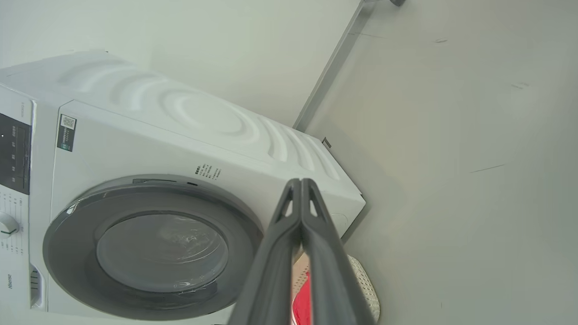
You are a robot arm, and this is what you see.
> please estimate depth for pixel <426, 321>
I'd estimate 0.426 m.
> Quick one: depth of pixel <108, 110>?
It's roughly 0.455 m from the lens.
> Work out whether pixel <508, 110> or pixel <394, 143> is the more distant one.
pixel <394, 143>
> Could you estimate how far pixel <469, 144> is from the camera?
Estimated at 0.498 m.
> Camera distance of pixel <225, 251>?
It's 0.623 m away.
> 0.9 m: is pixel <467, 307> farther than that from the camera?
no
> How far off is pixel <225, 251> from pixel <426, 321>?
Looks like 0.484 m.
